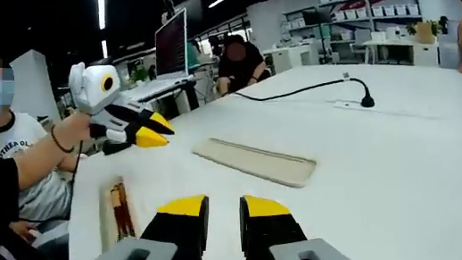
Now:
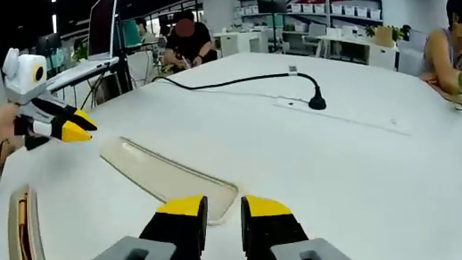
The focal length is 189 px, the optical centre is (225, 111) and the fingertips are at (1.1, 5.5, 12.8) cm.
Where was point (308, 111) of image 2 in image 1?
[360, 109]
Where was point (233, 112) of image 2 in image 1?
[302, 114]
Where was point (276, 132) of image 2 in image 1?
[338, 125]
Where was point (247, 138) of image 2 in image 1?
[317, 130]
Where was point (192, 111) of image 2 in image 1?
[266, 117]
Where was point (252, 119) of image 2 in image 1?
[318, 117]
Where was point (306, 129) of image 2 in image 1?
[361, 124]
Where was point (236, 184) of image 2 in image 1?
[316, 160]
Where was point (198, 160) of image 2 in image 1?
[282, 148]
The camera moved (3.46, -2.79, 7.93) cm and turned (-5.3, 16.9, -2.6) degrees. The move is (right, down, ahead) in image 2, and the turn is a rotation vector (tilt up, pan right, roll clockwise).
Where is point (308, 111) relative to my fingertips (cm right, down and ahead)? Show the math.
Same point in image 1: (360, 109)
Lens distortion: too large to triangulate
Depth by eye: about 32.8 cm
Right of the camera: about 15.5 cm
Down from the camera: about -0.1 cm
From the fingertips = (right, down, depth) - fingertips = (15.5, -0.1, 32.8) - (1.1, 5.5, 12.8) = (14.4, -5.6, 20.0) cm
If I closed now, would that point be between the fingertips? no
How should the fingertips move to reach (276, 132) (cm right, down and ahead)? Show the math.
Same point in image 1: (338, 125)
Lens distortion: too large to triangulate
Depth by eye: about 27.7 cm
Right of the camera: about 7.8 cm
Down from the camera: about 3.2 cm
From the fingertips = (right, down, depth) - fingertips = (7.8, 3.2, 27.7) - (1.1, 5.5, 12.8) = (6.7, -2.3, 14.9) cm
If I closed now, would that point be between the fingertips? no
